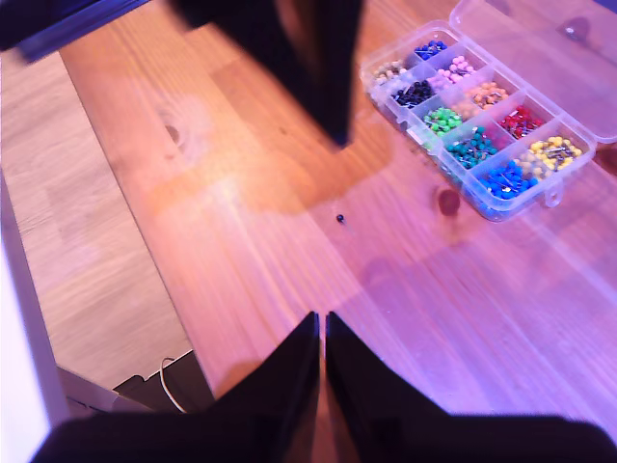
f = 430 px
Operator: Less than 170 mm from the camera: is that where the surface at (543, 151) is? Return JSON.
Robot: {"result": false}
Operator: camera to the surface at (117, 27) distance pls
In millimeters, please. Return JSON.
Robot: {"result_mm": 349}
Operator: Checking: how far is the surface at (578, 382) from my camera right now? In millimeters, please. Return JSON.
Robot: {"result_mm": 182}
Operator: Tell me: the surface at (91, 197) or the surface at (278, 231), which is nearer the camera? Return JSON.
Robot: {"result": "surface at (278, 231)"}
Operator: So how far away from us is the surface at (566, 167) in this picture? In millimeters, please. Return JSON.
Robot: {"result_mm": 212}
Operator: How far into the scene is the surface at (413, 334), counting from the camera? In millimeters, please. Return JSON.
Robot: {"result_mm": 201}
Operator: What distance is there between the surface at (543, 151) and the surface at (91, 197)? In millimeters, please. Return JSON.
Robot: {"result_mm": 1255}
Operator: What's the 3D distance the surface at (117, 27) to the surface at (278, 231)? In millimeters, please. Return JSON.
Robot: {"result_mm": 241}
